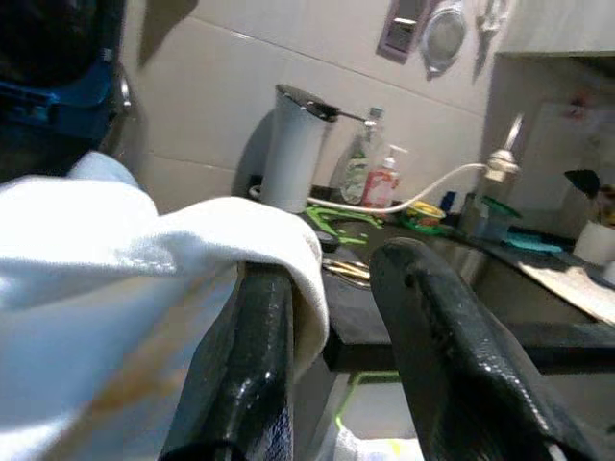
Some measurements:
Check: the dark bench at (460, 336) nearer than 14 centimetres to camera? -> yes
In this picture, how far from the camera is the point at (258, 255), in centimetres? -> 8 centimetres
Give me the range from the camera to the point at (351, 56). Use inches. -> 33 inches
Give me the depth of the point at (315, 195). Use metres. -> 0.89 metres
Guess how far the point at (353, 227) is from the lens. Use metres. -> 0.80 metres
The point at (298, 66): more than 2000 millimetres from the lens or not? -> no
